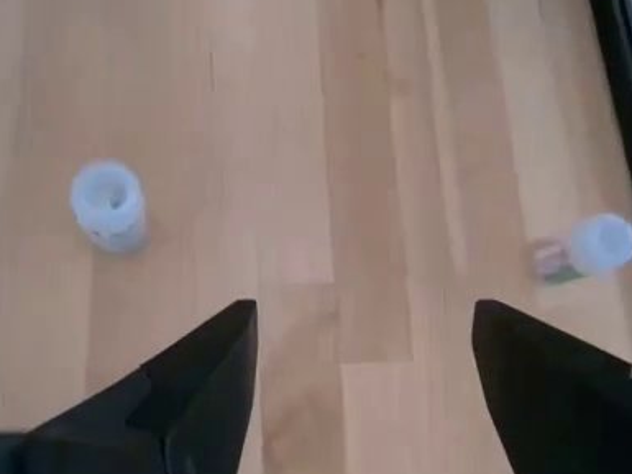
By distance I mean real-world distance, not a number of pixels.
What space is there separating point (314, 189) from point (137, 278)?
0.122 m

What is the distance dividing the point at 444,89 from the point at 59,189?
271 millimetres

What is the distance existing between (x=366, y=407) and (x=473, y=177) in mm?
177

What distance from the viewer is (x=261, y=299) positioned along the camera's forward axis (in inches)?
12.31

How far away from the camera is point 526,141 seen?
0.399 m

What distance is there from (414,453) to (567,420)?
0.855ft

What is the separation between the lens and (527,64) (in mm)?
422

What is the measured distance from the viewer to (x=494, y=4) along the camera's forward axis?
1.416ft

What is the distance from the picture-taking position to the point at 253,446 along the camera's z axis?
0.288 meters

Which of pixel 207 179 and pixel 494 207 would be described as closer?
pixel 207 179

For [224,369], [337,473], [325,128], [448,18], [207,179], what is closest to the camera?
[224,369]

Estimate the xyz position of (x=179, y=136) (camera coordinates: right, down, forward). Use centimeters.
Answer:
(-8.5, -6.2, 32.8)

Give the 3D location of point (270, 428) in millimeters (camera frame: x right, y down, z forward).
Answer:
(-26, 107, 293)

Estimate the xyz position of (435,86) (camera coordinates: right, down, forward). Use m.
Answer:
(0.089, -0.112, 0.392)

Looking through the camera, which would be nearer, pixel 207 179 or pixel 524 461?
pixel 524 461

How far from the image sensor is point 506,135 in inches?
15.59

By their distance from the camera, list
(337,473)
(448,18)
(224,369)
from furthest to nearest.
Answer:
(448,18), (337,473), (224,369)

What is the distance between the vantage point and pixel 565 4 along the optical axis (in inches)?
17.83

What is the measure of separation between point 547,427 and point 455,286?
0.911 feet

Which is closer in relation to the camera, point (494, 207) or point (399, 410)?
point (399, 410)

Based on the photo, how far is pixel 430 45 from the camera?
0.402m

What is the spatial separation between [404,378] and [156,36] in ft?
0.882

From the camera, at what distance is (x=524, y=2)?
17.37 inches
